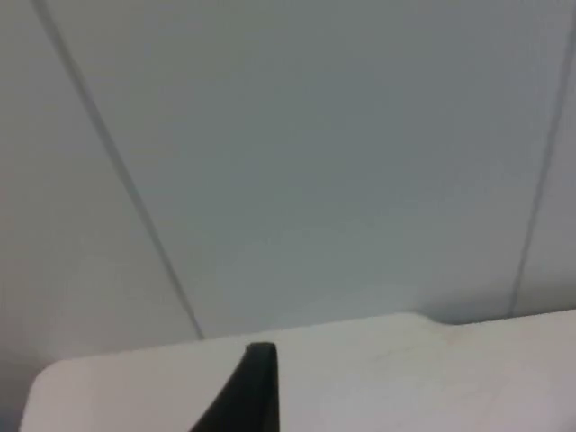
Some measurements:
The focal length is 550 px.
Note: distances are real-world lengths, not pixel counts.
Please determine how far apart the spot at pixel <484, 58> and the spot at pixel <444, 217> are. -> about 187 mm
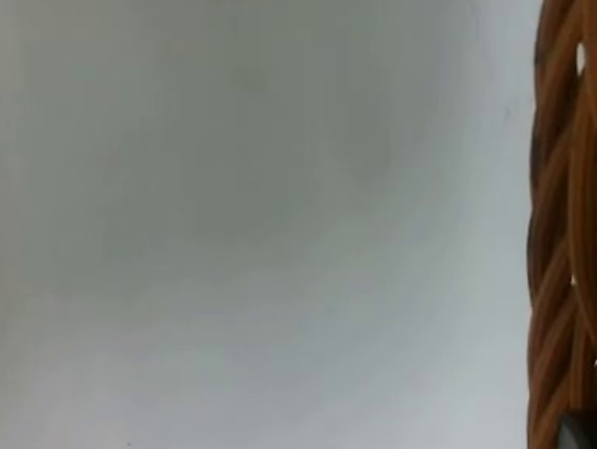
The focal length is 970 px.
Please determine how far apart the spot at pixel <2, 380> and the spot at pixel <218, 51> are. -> about 103 mm
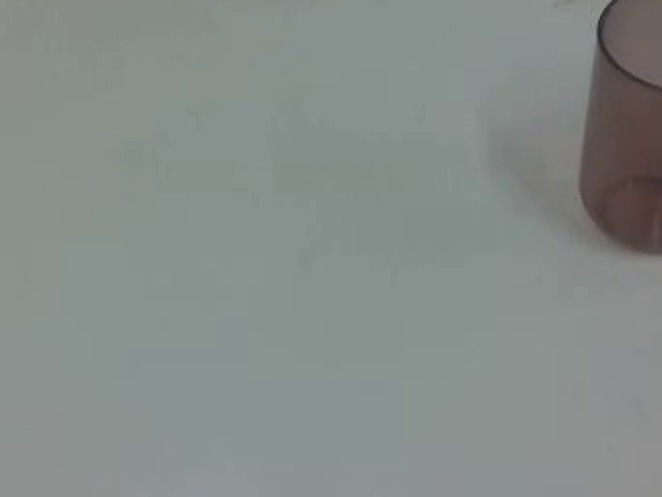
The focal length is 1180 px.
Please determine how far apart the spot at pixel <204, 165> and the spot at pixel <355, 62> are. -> about 102 mm
